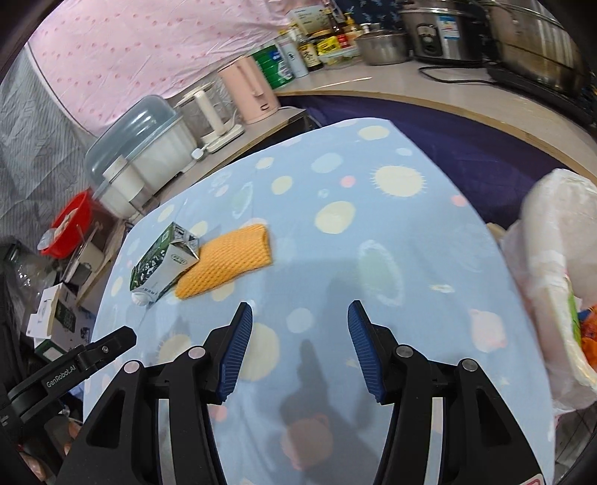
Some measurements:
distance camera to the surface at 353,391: 14.6 centimeters.
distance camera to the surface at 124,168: 47.2 centimeters.
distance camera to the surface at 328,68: 67.2 centimeters.
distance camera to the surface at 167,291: 28.5 centimeters.
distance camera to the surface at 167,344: 23.1 centimeters.
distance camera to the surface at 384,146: 30.2 centimeters.
